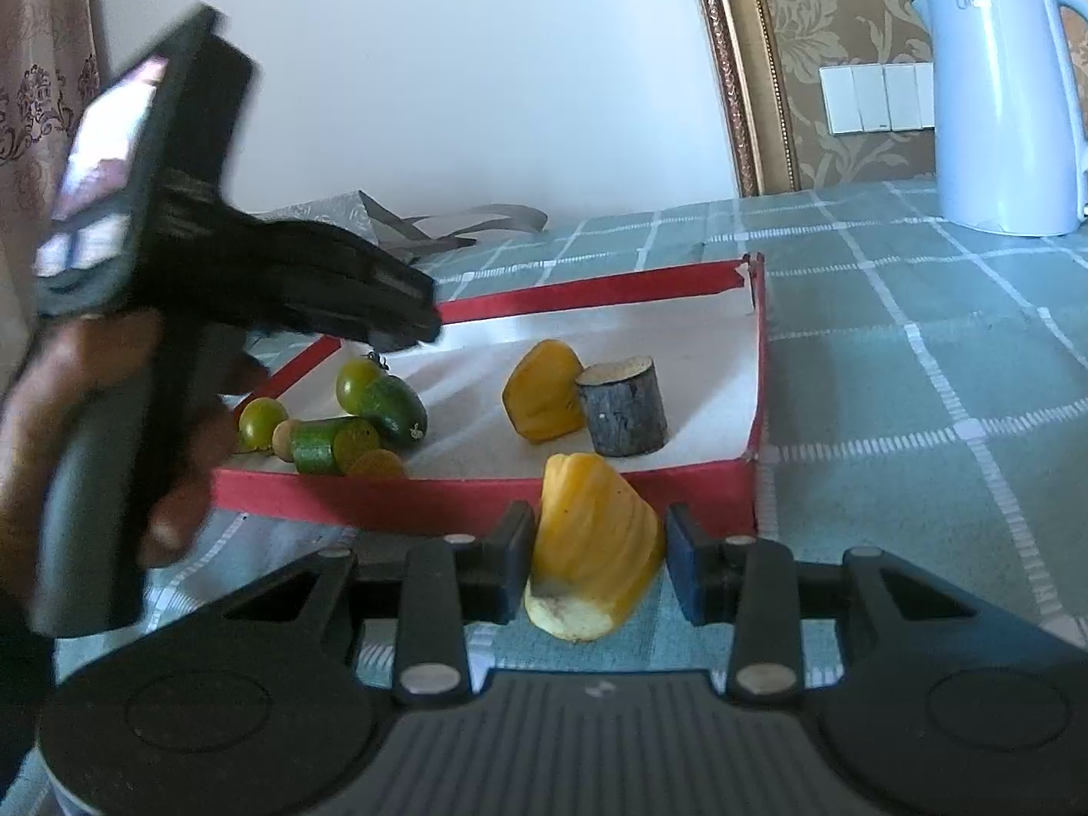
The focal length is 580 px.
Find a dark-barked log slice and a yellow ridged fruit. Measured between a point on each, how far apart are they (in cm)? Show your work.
Dark-barked log slice: at (623, 407), depth: about 23.4 cm
Yellow ridged fruit: at (541, 399), depth: about 25.5 cm
Offset across the image: about 3.6 cm
Depth offset = 25.5 - 23.4 = 2.1 cm
Distance = sqrt(offset across the image^2 + depth offset^2) = sqrt(3.6^2 + 2.1^2) = 4.2 cm
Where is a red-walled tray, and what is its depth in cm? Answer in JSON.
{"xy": [477, 499], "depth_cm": 19.8}
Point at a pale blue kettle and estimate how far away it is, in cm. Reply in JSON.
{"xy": [1008, 103], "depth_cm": 34.4}
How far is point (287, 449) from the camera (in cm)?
28.9
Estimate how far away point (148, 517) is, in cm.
12.3
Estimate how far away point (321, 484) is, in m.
0.223
